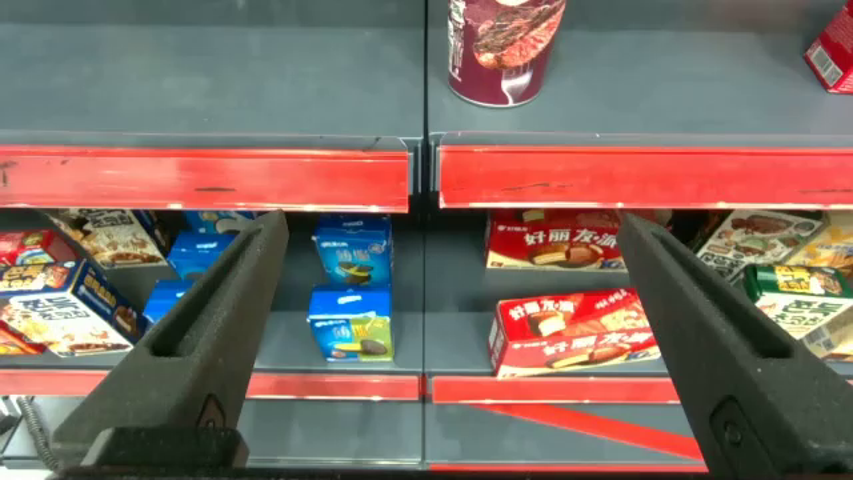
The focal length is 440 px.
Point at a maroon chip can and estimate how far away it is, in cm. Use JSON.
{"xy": [501, 31], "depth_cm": 25.8}
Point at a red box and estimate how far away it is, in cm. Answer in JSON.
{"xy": [579, 331], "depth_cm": 52.1}
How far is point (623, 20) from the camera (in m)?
0.36
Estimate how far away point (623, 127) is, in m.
0.28
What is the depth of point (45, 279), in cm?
49.2
